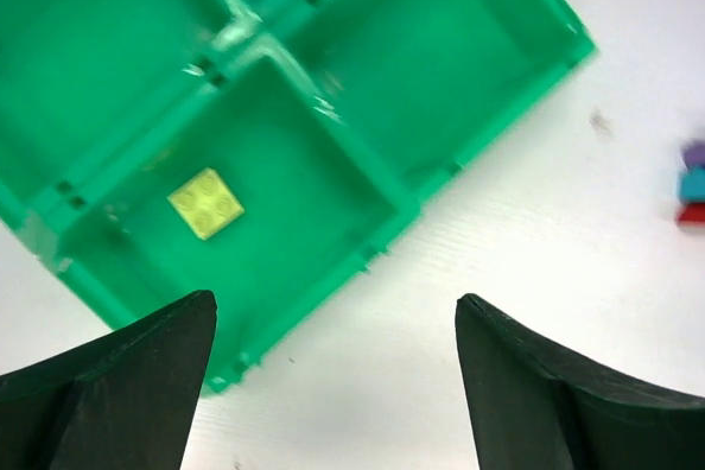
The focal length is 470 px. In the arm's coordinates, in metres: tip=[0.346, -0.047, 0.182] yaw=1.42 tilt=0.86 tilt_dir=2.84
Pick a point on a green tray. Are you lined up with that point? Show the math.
Green tray: pixel (331, 113)
Where the gripper would land if lowered straight down: (298, 266)
Offset right in the picture ≈ 0.011 m
Offset up in the picture ≈ 0.081 m
Picture right, in the arm's axes = (cos(yaw), sin(yaw)) = (cos(1.42), sin(1.42)) = (0.150, 0.989)
Picture up, in the arm's axes = (-sin(yaw), cos(yaw)) = (-0.989, 0.150)
Move = offset right · picture right + offset up · picture up = 0.011 · (0.150, 0.989) + 0.081 · (-0.989, 0.150) = (-0.078, 0.023) m
New position = tip + move = (0.346, -0.047) + (-0.078, 0.023) = (0.268, -0.024) m
Length of the move = √((-0.078)² + 0.023²) = 0.081 m
Lined up (within 0.02 m)? 0.081 ≥ 0.02, so no
